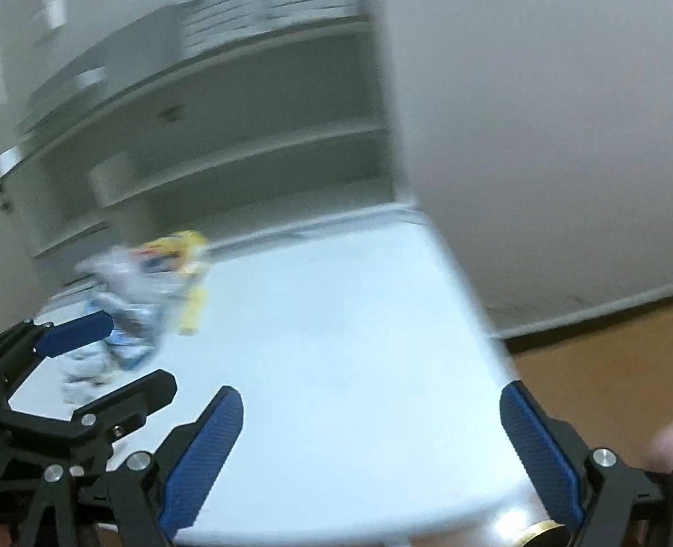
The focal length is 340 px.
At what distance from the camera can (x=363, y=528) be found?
163 millimetres

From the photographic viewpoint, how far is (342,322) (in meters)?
0.319

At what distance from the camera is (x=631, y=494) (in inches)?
1.65

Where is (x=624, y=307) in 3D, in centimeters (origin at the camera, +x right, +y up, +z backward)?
(100.2, -10.0, -88.6)

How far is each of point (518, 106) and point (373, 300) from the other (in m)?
0.556

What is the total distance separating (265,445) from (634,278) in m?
1.216

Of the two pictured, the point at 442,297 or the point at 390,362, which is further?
the point at 442,297

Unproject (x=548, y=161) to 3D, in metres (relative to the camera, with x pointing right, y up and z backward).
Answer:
(0.468, 0.266, -0.640)

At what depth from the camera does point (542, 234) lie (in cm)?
74.9

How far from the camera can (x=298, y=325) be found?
12.88 inches

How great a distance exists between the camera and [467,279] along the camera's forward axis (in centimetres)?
82.6

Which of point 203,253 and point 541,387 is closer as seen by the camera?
point 203,253

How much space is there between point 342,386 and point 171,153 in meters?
0.562

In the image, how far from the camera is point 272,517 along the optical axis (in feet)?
0.589

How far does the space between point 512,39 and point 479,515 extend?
75.1cm

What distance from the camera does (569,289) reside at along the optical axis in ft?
2.802

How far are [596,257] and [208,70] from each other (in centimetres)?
106.3

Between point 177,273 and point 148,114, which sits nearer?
point 177,273

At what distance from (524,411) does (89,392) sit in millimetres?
409

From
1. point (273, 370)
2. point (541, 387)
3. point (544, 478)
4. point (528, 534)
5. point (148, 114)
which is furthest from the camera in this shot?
point (541, 387)

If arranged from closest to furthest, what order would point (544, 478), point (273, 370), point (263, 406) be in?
point (544, 478) < point (263, 406) < point (273, 370)

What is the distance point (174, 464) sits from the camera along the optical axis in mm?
67

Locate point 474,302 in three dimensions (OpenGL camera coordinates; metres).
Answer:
(0.368, -0.074, -0.869)
